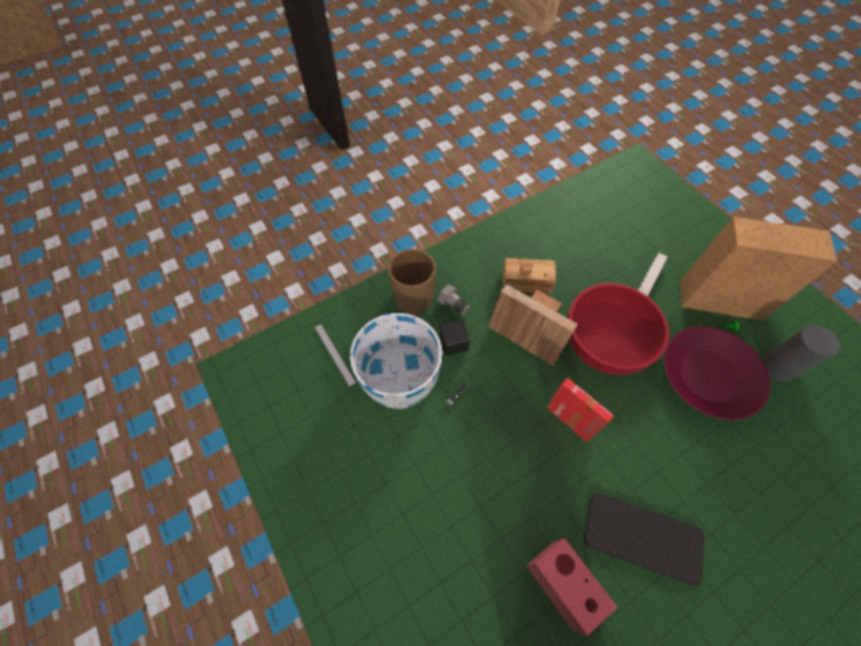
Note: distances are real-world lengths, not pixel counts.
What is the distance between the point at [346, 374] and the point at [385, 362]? 6 cm
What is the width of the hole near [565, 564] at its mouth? 2 cm
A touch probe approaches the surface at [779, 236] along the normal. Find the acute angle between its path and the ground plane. 90°
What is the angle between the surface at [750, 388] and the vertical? 59°
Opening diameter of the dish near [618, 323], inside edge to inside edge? 13 cm
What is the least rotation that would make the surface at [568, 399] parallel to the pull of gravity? 1°
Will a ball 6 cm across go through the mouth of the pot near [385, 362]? Yes
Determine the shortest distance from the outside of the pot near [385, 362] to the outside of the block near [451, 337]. 2 cm
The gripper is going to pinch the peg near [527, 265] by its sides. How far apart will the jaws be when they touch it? 2 cm
